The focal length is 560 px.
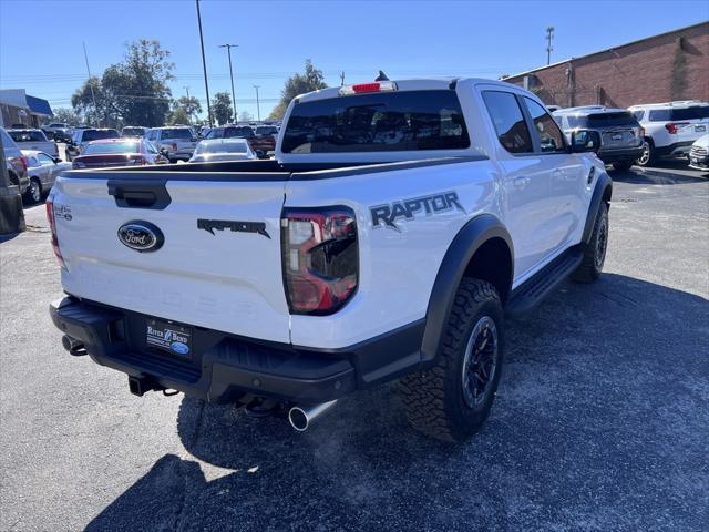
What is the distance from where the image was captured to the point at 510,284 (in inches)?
141

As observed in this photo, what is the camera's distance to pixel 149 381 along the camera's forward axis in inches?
107

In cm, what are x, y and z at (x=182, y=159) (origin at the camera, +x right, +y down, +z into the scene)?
(-848, -526, 2734)

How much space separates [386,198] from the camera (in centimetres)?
230

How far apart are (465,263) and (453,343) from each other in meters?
0.41

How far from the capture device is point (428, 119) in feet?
12.2

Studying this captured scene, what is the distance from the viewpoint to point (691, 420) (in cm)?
329

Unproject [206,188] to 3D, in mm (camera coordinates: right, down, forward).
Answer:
(-613, -319, 2303)

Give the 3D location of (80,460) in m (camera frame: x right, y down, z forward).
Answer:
(-1.51, 1.07, 3.06)

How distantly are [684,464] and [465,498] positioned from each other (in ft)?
3.91

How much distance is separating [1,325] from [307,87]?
7868 centimetres

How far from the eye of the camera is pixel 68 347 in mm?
3125

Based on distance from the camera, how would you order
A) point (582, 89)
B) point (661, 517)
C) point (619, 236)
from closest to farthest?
point (661, 517) → point (619, 236) → point (582, 89)

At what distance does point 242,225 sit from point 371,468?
1508mm

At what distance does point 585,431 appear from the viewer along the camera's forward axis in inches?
126

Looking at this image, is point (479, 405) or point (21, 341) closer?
point (479, 405)

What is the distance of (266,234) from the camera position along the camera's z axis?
85.3 inches

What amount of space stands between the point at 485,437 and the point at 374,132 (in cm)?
215

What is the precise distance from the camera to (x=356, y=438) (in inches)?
126

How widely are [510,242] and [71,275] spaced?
2.55 m

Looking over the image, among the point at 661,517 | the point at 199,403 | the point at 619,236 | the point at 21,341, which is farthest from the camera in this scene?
the point at 619,236

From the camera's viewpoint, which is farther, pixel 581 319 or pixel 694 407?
pixel 581 319
